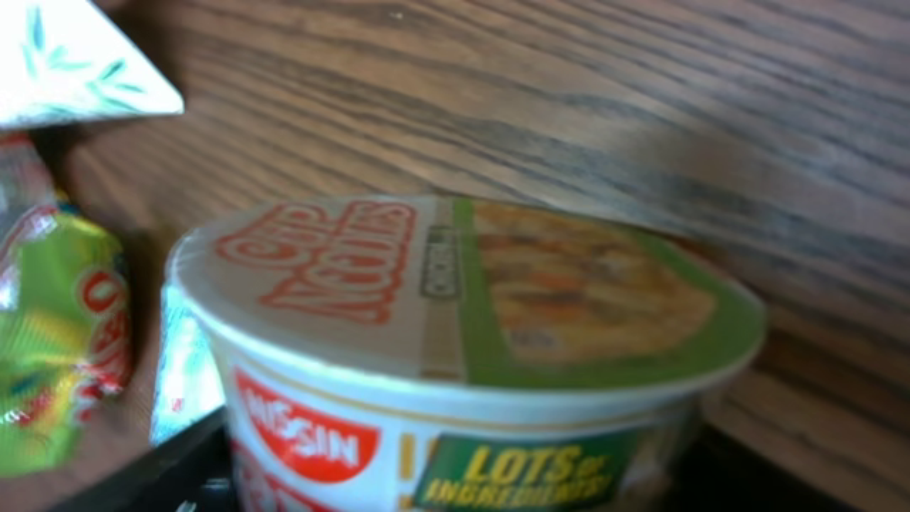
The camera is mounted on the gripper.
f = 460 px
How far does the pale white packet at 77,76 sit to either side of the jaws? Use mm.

149 millimeters to the left

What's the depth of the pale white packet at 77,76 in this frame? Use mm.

182 millimeters

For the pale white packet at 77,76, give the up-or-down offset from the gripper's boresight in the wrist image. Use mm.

60 millimeters up

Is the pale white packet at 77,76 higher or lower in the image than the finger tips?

higher

